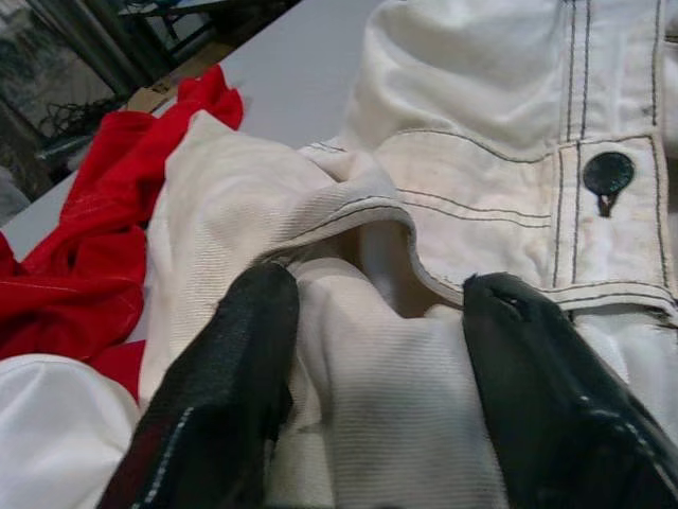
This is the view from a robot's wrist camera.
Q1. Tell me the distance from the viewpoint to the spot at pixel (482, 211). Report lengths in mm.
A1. 174 millimetres

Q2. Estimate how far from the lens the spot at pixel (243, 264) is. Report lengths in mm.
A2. 117 millimetres

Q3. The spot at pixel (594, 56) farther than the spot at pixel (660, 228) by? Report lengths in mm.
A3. 43 millimetres

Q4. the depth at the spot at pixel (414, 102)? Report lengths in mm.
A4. 218 millimetres

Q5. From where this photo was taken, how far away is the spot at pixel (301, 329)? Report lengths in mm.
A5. 100 millimetres

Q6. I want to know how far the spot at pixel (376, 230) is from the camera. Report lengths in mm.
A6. 113 millimetres

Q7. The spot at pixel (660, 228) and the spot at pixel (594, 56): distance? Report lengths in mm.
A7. 88 millimetres

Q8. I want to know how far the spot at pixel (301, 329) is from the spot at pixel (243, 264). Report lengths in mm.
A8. 28 millimetres

